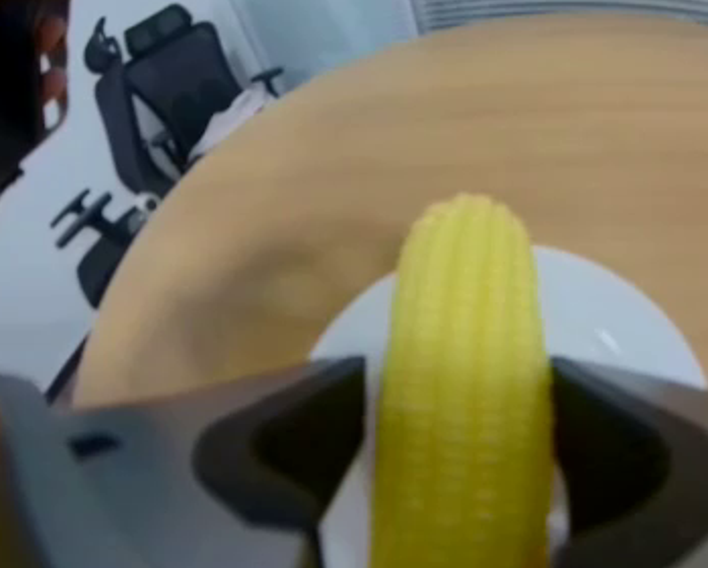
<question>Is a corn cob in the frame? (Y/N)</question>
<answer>Y</answer>
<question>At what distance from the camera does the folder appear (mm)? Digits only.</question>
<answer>not in view</answer>
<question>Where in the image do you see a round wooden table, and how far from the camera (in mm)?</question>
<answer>(704,159), 99 mm</answer>
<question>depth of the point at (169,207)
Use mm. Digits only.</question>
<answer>340</answer>
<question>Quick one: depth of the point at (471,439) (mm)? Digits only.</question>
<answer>78</answer>
